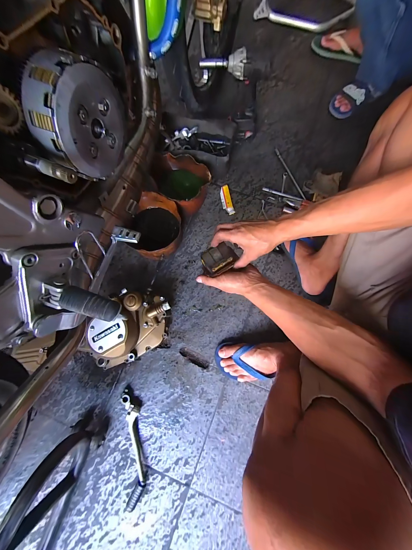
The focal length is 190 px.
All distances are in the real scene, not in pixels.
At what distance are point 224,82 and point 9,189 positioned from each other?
0.867 metres

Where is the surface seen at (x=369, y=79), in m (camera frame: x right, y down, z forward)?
(0.581, -0.694, 0.688)

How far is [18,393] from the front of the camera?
26.7 cm

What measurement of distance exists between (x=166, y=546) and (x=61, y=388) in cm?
47.9

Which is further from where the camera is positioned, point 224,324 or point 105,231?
point 224,324

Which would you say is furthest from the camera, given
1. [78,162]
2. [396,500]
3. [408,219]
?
[408,219]

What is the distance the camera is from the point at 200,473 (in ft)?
1.693

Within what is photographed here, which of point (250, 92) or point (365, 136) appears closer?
point (250, 92)

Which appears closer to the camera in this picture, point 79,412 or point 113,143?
point 113,143

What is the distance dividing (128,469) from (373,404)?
24.08 inches

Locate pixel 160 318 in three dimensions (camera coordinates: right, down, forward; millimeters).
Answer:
(-129, 123, 542)

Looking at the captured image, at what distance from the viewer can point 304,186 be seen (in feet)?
2.283

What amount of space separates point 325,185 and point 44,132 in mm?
740

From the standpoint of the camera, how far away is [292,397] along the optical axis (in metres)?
0.293

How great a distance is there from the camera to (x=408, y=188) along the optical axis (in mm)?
270

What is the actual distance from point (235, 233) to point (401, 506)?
0.384 metres

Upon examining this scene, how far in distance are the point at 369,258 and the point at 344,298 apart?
93mm

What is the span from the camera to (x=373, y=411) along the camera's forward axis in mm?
249

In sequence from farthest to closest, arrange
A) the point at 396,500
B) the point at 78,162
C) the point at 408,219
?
1. the point at 408,219
2. the point at 78,162
3. the point at 396,500

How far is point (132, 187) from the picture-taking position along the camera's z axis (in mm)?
448

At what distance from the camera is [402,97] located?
32.3 centimetres

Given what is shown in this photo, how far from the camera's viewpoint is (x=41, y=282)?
272 millimetres

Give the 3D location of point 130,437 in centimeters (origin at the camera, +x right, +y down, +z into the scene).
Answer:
(-20.8, 45.1, 53.5)
